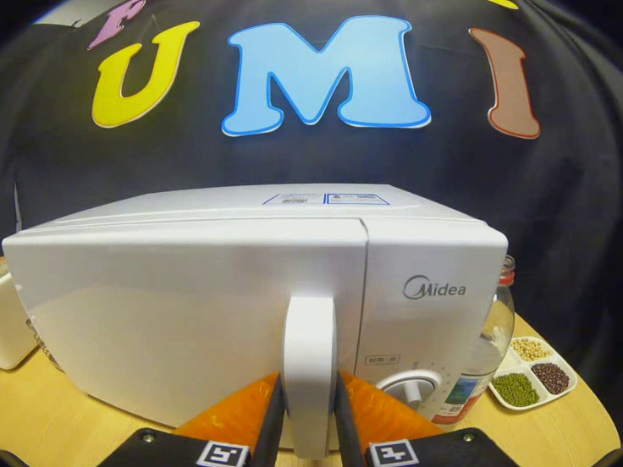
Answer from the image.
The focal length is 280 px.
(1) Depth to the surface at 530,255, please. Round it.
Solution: 42 cm
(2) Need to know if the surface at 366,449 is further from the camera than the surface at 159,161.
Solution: no
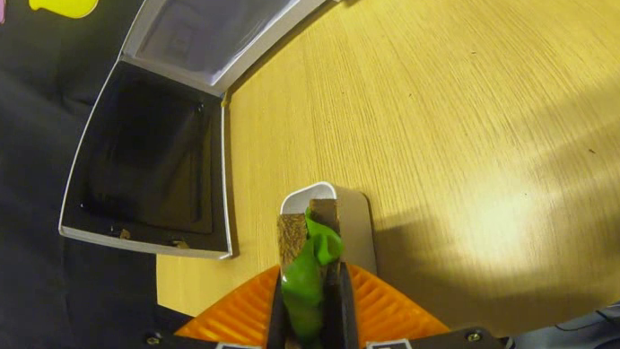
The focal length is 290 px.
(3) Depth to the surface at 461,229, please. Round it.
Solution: 19 cm
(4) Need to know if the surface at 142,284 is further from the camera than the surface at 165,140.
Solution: yes
